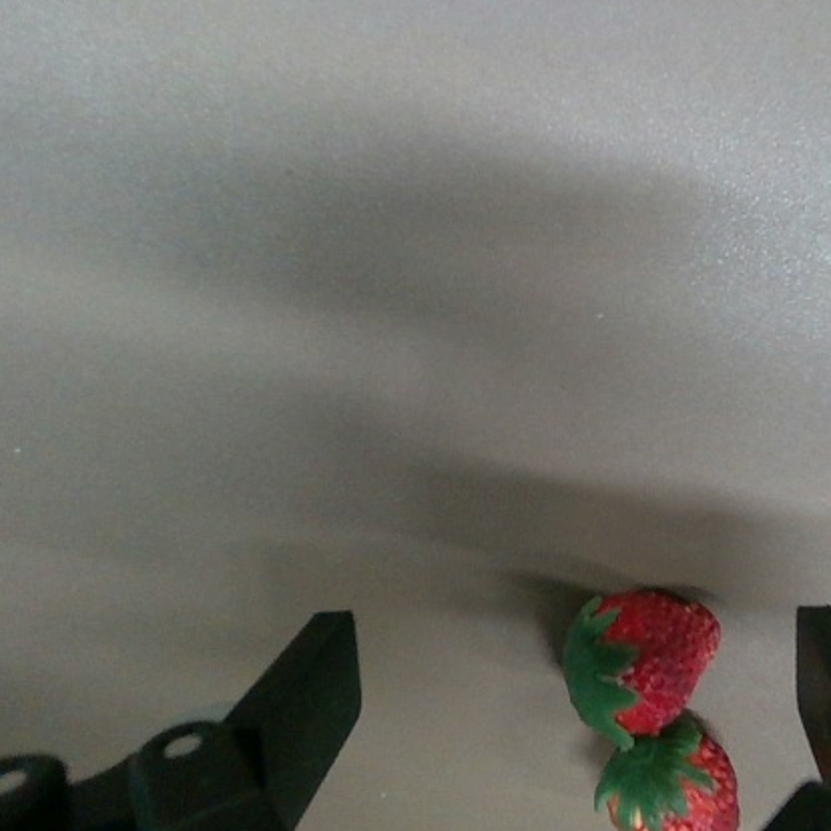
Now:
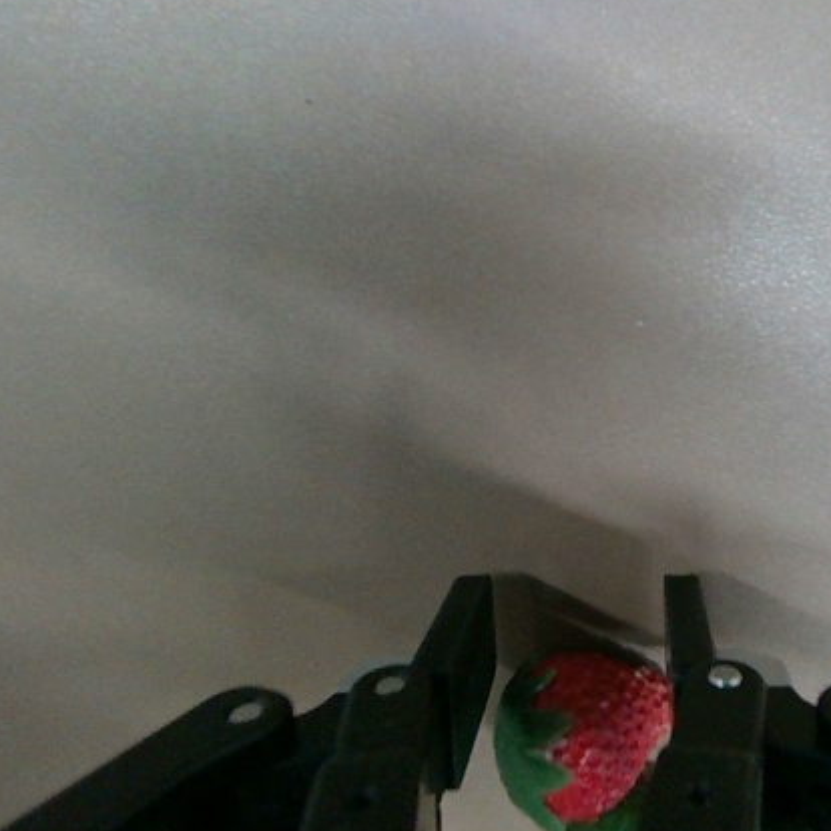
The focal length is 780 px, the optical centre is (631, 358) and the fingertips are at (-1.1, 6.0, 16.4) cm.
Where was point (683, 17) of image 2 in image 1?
[640, 47]
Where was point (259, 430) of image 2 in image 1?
[276, 432]
